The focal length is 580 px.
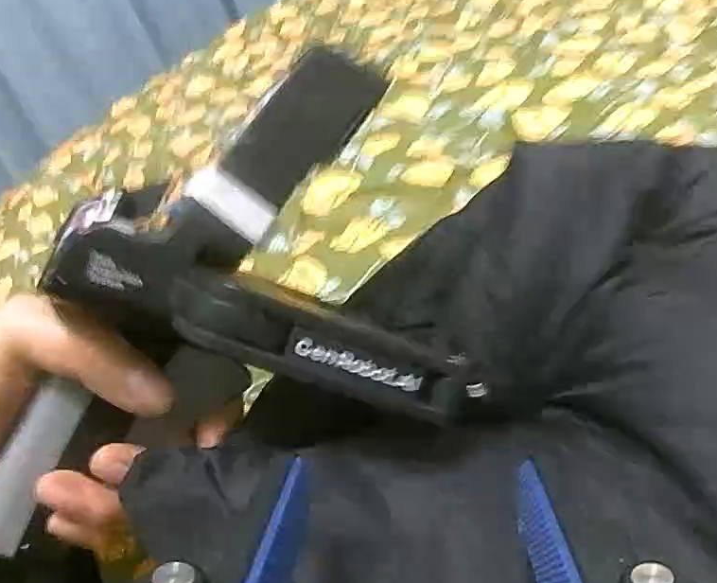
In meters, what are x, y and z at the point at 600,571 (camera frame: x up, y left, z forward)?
(-0.041, -0.035, 0.074)

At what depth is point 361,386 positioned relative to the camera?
15.0 cm

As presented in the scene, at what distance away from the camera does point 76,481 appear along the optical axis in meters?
0.162

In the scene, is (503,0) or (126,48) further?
(126,48)

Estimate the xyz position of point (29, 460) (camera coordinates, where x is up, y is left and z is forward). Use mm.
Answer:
(-51, 103, 157)

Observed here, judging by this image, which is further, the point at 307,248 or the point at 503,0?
the point at 503,0

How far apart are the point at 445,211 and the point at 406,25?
1.407ft

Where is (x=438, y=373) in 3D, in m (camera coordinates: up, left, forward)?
(-0.022, -0.021, 0.156)

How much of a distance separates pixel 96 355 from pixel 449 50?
557 mm

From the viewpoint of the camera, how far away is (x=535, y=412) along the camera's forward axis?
0.646 feet

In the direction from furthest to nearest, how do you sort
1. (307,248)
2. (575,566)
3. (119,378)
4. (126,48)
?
(126,48) > (307,248) > (119,378) > (575,566)

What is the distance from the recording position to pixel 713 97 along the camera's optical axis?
37.9 cm

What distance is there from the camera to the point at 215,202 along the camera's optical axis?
146mm

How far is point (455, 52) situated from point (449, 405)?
52.0cm

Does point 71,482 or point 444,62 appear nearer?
point 71,482

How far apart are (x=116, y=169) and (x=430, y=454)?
2.109 feet

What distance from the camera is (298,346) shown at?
144mm

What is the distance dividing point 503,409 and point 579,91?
1.153 feet

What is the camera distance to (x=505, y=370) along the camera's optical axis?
198mm

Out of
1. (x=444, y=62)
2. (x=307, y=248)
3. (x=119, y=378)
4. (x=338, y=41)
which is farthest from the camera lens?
(x=338, y=41)

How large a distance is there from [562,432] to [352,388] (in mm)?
82

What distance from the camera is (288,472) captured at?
10.7 cm

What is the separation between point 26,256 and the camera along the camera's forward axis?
62.6 centimetres
